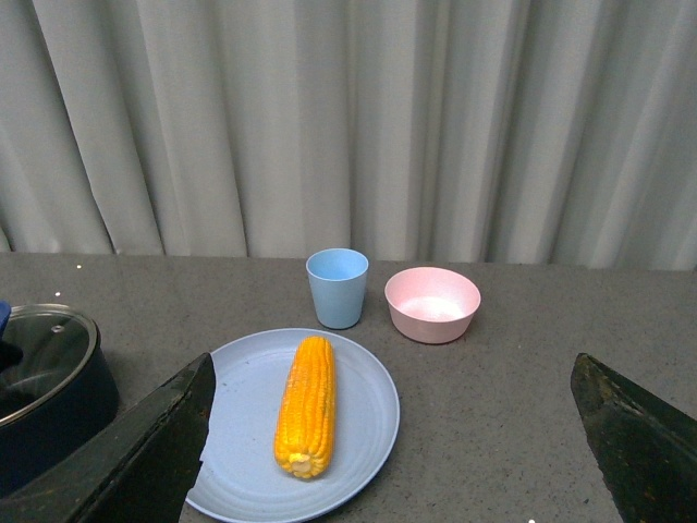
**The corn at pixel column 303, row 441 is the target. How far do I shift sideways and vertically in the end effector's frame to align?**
Left: 4.6 centimetres / down: 23.3 centimetres.

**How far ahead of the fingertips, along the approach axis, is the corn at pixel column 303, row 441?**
About 16.0 centimetres.

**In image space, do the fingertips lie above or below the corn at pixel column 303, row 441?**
Above.

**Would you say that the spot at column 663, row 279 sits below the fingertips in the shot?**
No.

